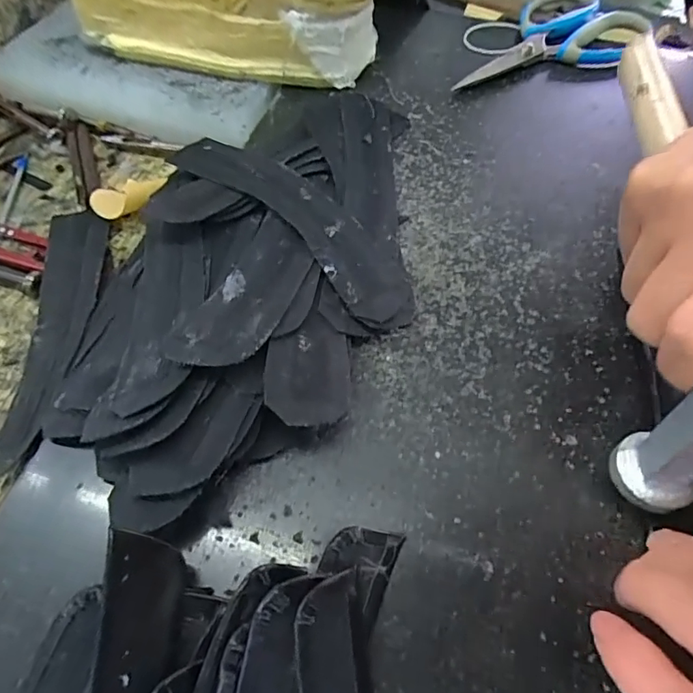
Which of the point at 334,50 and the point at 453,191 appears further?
the point at 334,50

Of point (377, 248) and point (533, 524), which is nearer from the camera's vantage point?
point (533, 524)

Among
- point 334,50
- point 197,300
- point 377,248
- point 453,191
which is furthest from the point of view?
point 334,50

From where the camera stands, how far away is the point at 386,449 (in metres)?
0.210

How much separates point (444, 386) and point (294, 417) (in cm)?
7.4

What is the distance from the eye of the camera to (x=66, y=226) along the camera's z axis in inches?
12.03

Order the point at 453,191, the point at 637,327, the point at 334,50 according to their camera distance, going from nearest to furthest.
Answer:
the point at 637,327
the point at 453,191
the point at 334,50

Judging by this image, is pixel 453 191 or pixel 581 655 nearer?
pixel 581 655

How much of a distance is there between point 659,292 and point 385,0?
36.5 centimetres

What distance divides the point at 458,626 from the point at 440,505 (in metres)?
0.042

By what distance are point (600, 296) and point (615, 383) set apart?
0.174 ft

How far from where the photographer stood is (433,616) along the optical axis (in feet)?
0.574

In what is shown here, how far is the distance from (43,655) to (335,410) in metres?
0.125

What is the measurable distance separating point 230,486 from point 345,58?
11.69 inches

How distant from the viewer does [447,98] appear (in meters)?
0.355

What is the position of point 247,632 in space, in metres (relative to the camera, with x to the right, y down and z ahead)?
(-0.031, 0.090, 0.157)

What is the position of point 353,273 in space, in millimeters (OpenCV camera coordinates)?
(4, -35, 240)

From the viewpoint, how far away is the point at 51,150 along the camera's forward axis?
1.132ft

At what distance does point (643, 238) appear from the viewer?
0.562 ft

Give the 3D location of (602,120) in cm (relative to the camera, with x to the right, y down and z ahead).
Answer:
(17.6, -15.6, 34.5)

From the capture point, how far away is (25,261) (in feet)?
0.943

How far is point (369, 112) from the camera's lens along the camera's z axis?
330 mm

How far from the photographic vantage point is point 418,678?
16.5cm
